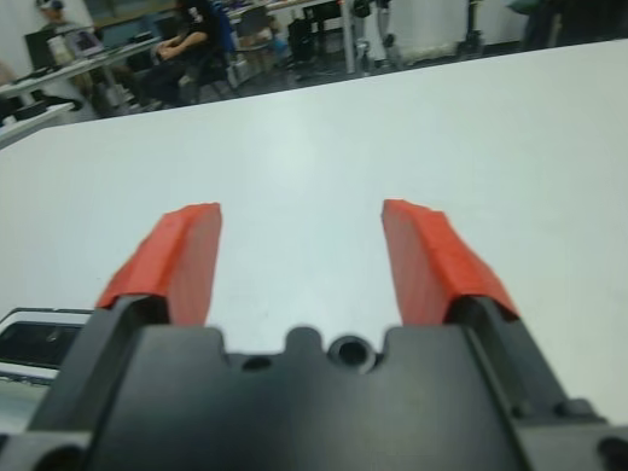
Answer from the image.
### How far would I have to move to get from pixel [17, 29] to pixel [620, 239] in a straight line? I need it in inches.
144.7 in

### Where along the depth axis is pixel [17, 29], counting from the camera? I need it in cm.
256.4 cm

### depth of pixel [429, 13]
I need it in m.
2.854 m

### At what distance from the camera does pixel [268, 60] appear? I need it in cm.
339.4 cm

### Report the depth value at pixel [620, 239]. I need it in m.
0.209 m

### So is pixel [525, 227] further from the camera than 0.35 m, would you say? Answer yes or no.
no

